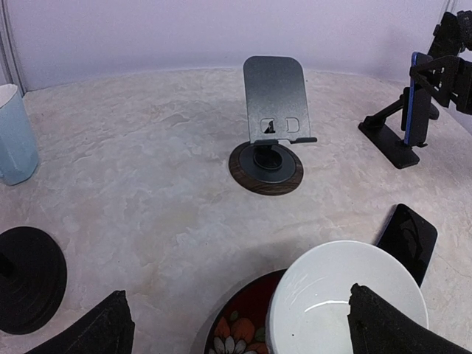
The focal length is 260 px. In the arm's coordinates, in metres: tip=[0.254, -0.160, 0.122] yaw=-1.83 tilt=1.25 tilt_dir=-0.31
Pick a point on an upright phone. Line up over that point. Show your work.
Upright phone: at (412, 103)
Spot straight below the gripper: (222, 344)
Gap right in the image ≈ 0.263 m
Gap up in the image ≈ 0.263 m
Image right, in the arm's axes = (cos(yaw), sin(yaw)) = (cos(-1.83), sin(-1.83)) = (-0.256, -0.967)
Image up, in the arm's axes = (-sin(yaw), cos(yaw)) = (0.967, -0.256)
Move = gap right × image right + gap up × image up = 0.263 × (-0.256, -0.967) + 0.263 × (0.967, -0.256) = (0.187, -0.322) m
Goal = tip + move = (0.254, -0.160) + (0.187, -0.322) = (0.441, -0.482) m
Distance to move = √(0.187² + (-0.322)²) = 0.372 m
Lined up already (within 0.02 m)? 0.372 ≥ 0.02, so no
